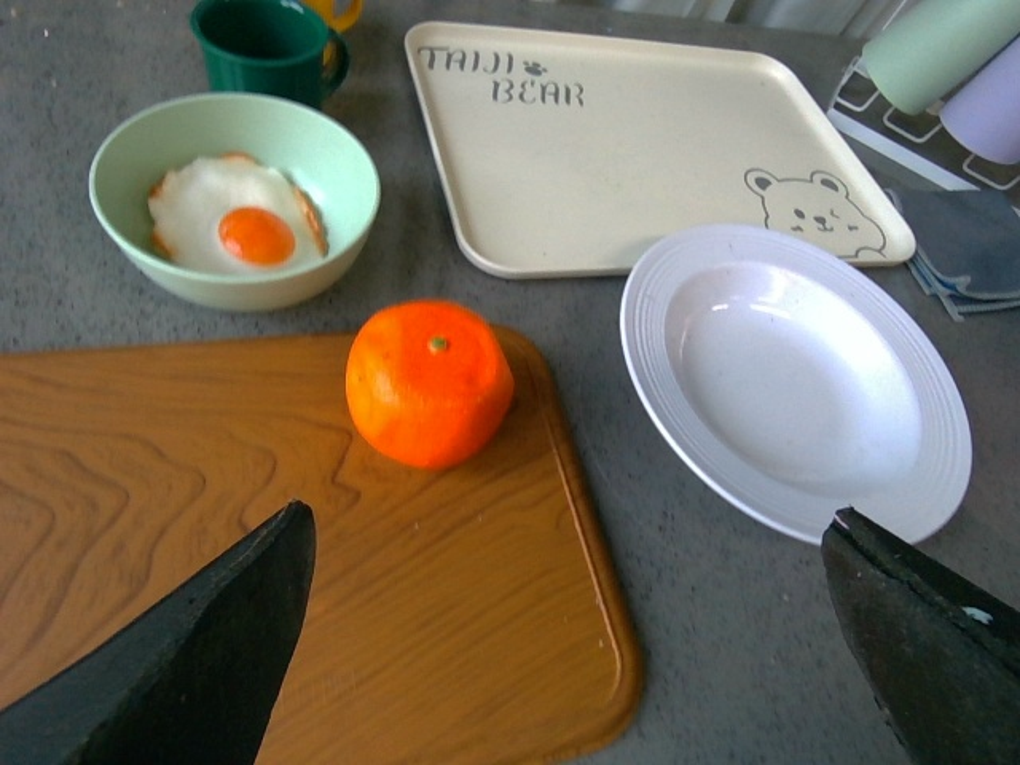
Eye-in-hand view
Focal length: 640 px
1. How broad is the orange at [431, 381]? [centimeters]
7 centimeters, roughly.
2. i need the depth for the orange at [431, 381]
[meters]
Estimated at 0.25 meters.
